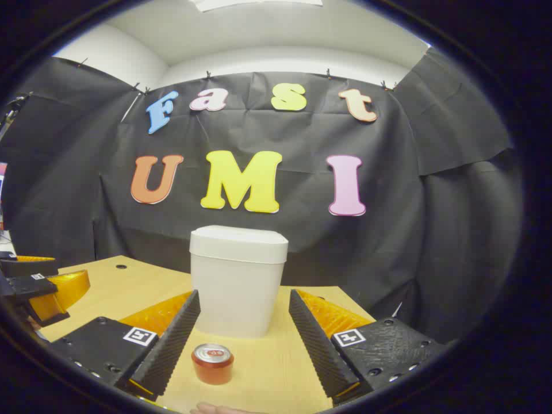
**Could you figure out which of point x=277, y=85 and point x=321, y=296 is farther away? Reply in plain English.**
My answer is point x=277, y=85.

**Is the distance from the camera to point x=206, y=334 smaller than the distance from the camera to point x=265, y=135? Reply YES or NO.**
YES

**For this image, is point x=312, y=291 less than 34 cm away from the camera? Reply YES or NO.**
NO

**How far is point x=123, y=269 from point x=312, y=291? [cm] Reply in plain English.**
It's about 84.9 cm.

